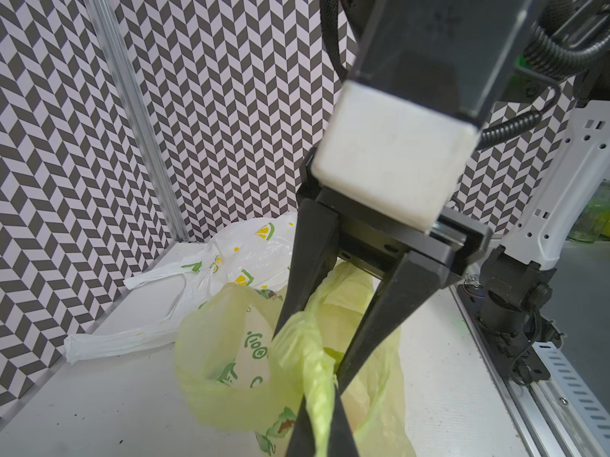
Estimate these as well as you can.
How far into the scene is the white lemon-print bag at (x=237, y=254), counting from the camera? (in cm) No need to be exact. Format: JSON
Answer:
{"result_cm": 56}
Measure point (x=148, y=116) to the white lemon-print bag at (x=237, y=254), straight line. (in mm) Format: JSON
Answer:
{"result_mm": 382}
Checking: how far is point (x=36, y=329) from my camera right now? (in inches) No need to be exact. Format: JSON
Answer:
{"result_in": 16}
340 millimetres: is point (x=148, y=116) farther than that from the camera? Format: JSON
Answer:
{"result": true}
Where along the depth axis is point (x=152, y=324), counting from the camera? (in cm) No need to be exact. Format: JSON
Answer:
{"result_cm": 46}
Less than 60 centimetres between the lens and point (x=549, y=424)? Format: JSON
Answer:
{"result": true}
